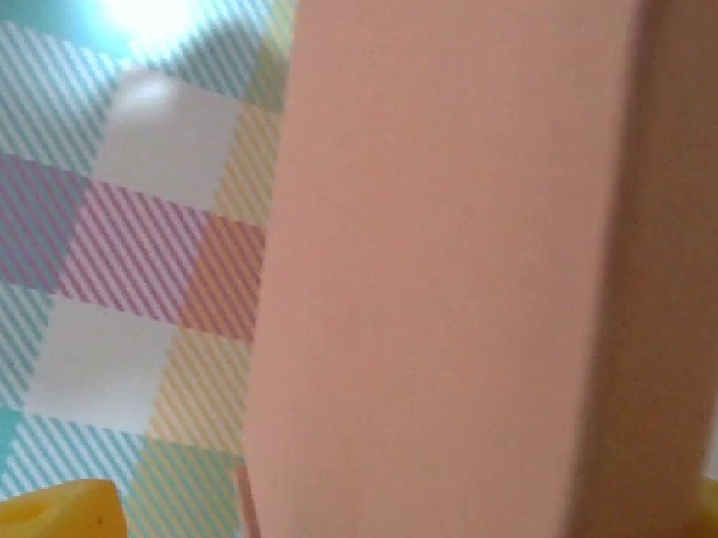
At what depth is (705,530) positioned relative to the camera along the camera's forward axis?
0.251 ft

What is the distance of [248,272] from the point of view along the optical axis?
0.512m

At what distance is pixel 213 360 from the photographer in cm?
51.1

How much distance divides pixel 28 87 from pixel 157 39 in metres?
0.095

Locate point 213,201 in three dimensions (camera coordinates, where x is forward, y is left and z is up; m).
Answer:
(0.503, 0.109, 0.051)

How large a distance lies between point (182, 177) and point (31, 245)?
115 mm

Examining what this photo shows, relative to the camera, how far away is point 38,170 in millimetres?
474

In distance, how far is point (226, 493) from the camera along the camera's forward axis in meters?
0.521

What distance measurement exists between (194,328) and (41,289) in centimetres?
11.0

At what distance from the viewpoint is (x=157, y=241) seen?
0.496m

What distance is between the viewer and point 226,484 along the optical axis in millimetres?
520

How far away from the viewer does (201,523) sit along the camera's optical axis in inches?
20.39

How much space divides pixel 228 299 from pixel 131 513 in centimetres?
17.6

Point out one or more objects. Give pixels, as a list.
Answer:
- paper box (472, 260)

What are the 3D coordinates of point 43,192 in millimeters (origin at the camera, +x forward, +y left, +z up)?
(476, 224, 54)
